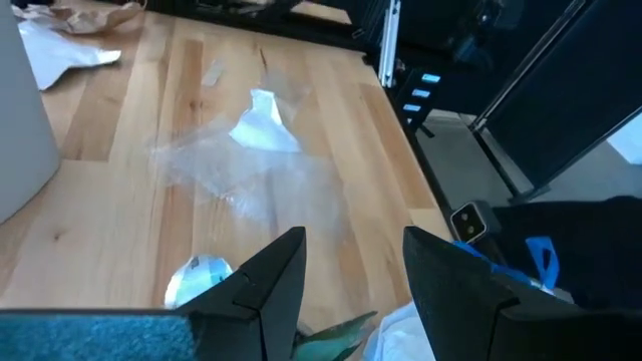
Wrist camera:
- depth of the surface at <327, 320> (cm): 30.7
- camera-to-surface at <612, 160> distance (cm): 254.5
- the surface at <312, 146>/the surface at <549, 70> closer to camera: surface at <312, 146>
- closer: the surface at <604, 50> or the surface at <283, 53>: surface at <283, 53>
- the surface at <442, 85> distance from viewpoint (cm): 76.9
- point-to-point distance the surface at <283, 53>–the surface at <442, 85> (cm): 40.6
- range the surface at <549, 70> to the surface at <312, 146> (cm): 197.2
